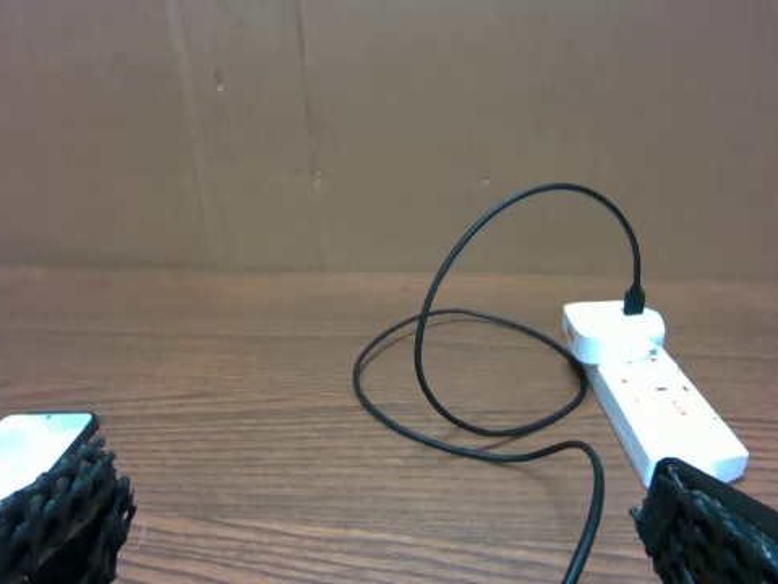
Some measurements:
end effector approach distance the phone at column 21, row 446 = 21.5 cm.
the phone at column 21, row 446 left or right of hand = Left.
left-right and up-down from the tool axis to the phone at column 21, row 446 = 26.5 cm left / 18.3 cm down.
